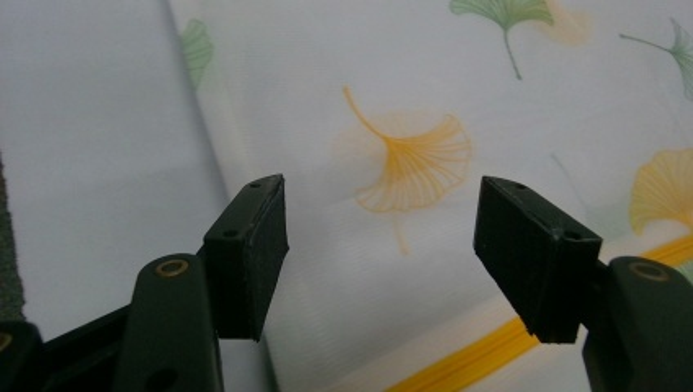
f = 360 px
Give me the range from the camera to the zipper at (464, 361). around 13.8 cm
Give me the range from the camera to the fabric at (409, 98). around 16.4 cm
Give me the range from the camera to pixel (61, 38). around 14.1 cm
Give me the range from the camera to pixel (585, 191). around 16.9 cm
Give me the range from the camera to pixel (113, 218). around 12.9 cm
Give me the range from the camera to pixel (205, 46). around 15.3 cm
